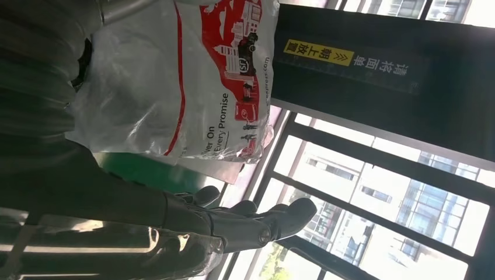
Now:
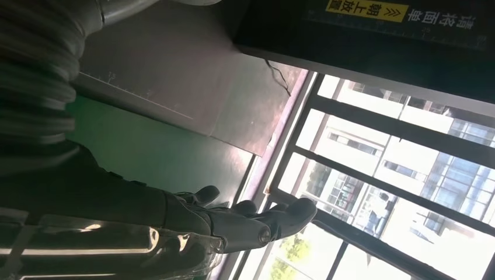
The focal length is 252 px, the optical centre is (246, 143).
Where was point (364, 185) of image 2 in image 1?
[342, 210]
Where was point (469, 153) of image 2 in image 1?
[437, 180]
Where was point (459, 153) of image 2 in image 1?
[428, 180]
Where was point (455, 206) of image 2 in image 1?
[428, 231]
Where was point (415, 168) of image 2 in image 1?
[390, 194]
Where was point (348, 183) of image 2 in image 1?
[328, 208]
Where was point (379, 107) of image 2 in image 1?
[352, 136]
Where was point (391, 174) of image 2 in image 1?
[367, 199]
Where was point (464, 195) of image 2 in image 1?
[436, 220]
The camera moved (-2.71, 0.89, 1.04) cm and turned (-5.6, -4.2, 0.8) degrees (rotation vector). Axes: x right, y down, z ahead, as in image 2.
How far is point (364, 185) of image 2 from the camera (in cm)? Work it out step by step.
In image 1: (342, 210)
Lens distortion: small
With the camera's turn undone = (342, 210) rotated by (5.6, 4.2, -0.8) degrees = (362, 184)
Shift in x = 362 − 364 = -2 px, too small to triangulate
Depth ≈ 275.5 cm
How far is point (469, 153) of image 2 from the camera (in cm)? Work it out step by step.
In image 1: (437, 180)
Lens distortion: small
With the camera's turn undone = (437, 180) rotated by (5.6, 4.2, -0.8) degrees = (466, 154)
Shift in x = 466 − 469 = -3 px, too small to triangulate
Depth ≈ 252.1 cm
